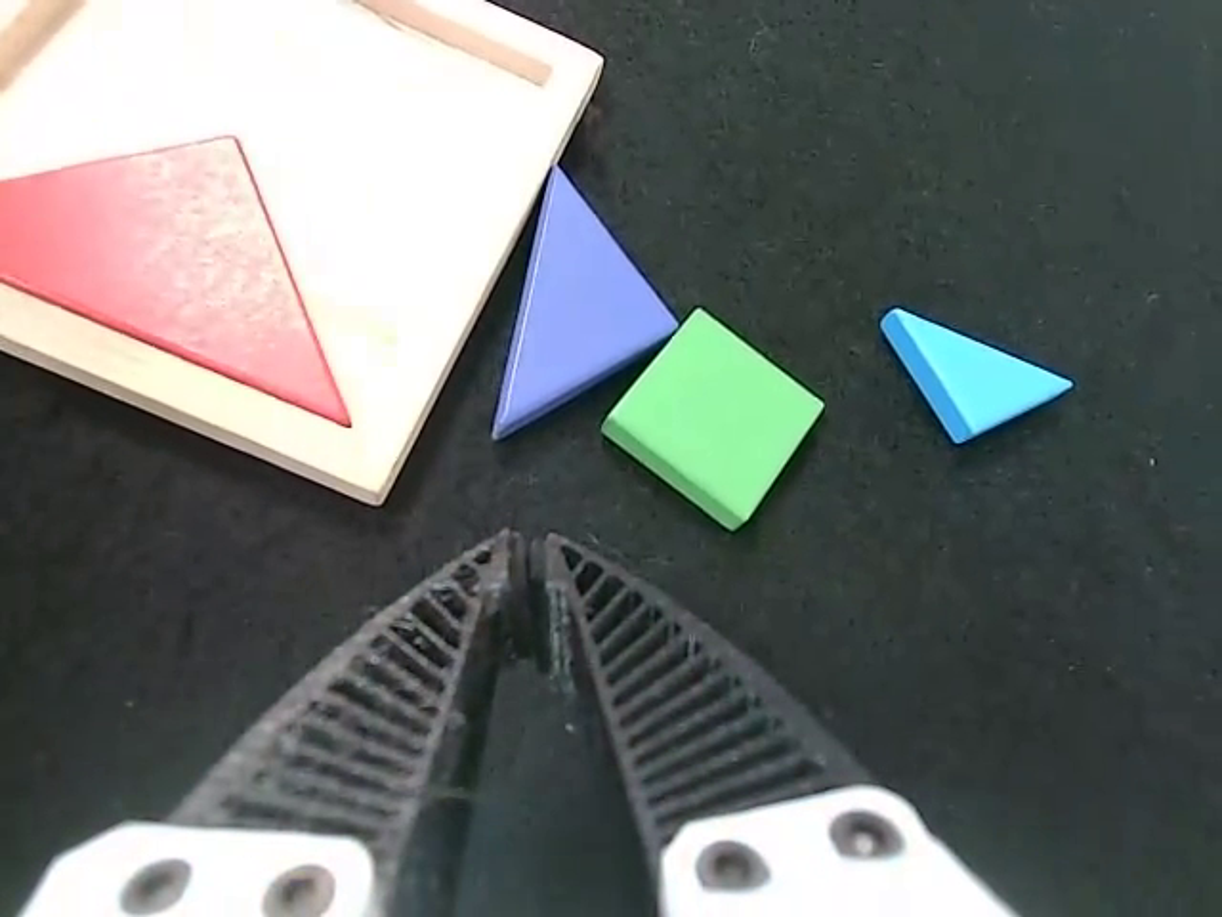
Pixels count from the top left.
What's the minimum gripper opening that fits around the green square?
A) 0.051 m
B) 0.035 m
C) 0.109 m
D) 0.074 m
B)

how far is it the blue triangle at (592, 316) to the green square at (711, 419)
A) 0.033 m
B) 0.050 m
A)

